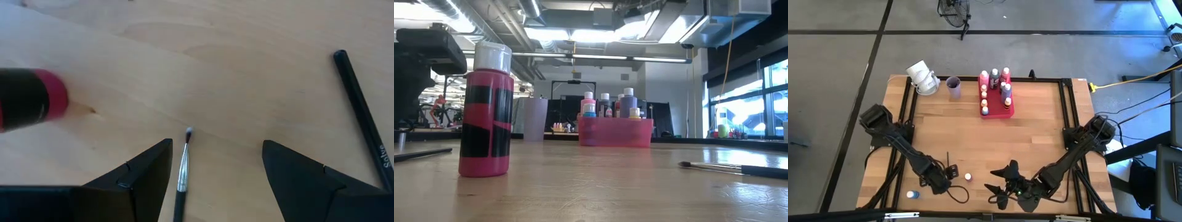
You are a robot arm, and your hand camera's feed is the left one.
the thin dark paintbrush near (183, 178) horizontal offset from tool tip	Left: 1.9 centimetres.
